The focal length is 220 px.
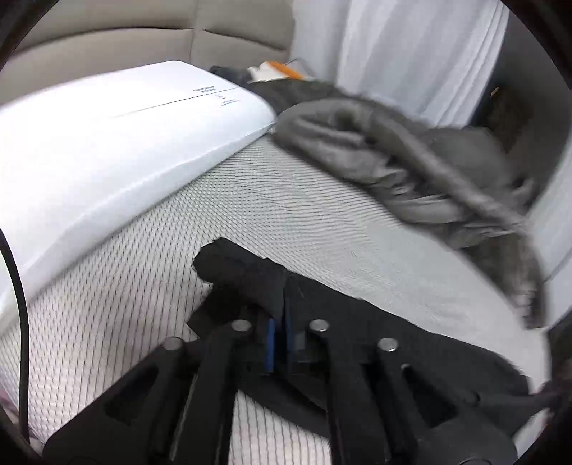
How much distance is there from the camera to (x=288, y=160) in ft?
1.863

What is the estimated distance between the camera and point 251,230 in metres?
0.365

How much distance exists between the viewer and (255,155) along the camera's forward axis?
526 mm

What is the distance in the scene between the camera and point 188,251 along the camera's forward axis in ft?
0.963

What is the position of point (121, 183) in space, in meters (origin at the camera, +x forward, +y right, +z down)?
(0.236, -0.223, -0.065)

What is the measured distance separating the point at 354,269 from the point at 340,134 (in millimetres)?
334

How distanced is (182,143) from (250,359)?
13.90 inches

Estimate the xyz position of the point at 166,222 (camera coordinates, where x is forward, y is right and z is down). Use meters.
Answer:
(0.308, -0.184, -0.015)

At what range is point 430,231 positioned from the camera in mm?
596

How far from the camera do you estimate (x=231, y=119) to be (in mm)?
421

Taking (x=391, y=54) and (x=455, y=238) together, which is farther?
(x=391, y=54)

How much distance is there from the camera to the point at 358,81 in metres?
1.535

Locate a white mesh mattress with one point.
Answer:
[251,200]

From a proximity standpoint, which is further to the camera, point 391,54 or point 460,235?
point 391,54

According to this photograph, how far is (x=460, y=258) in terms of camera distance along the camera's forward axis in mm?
581

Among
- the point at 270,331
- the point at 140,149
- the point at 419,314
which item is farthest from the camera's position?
the point at 419,314

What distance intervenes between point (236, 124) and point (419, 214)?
20.51 inches

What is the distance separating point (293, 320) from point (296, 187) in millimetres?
433
